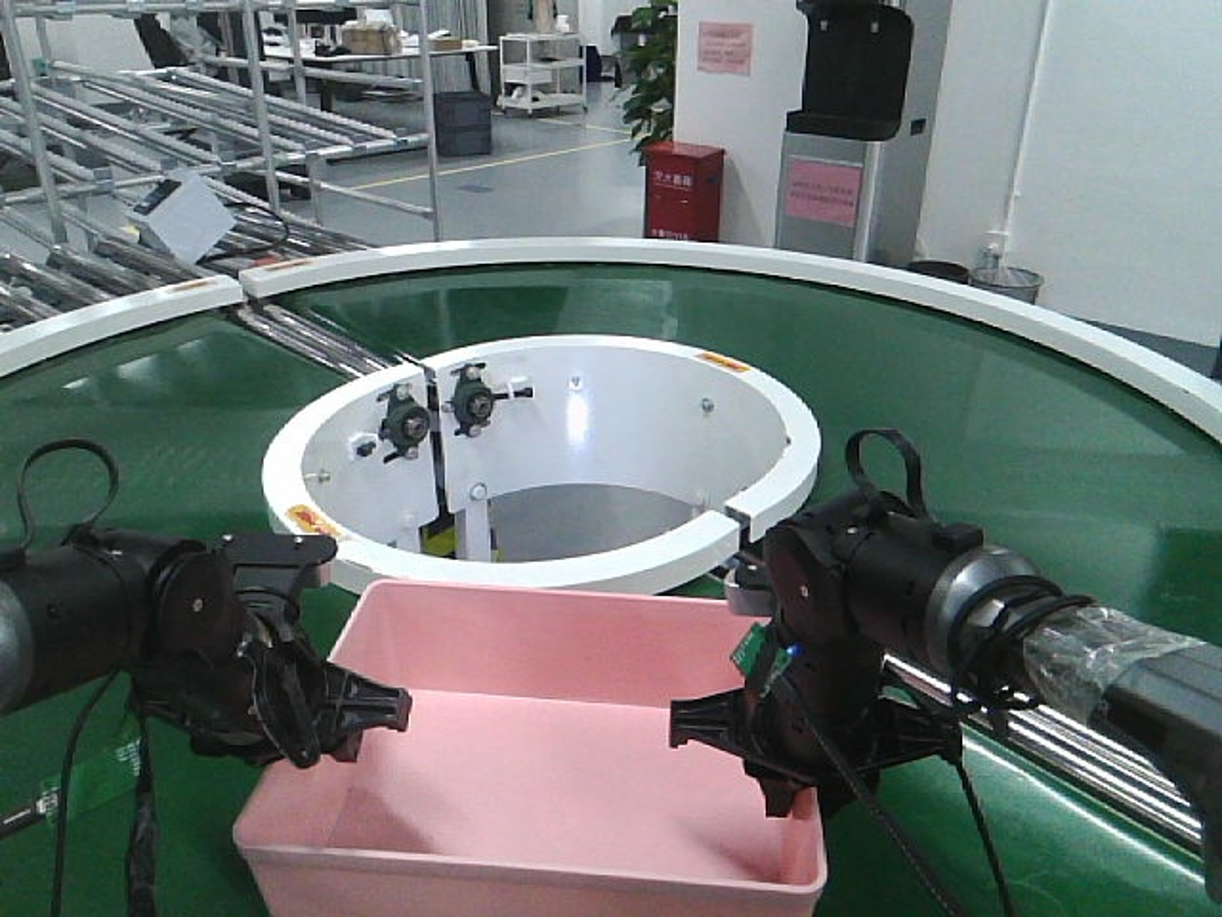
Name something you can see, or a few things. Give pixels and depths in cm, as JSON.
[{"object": "grey control box", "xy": [186, 207], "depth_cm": 195.1}, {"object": "grey water dispenser", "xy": [856, 167], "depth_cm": 323.7}, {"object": "green curved conveyor belt", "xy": [1053, 453], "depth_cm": 113.7}, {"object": "white inner conveyor ring", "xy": [514, 465], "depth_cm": 140.2}]
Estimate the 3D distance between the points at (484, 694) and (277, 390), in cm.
74.1
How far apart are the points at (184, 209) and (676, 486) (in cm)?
126.3
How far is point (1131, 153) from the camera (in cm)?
311.8
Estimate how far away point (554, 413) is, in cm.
138.7
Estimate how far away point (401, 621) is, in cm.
72.8
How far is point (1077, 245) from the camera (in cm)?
329.9
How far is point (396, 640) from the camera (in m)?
0.736
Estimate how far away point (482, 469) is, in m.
1.378
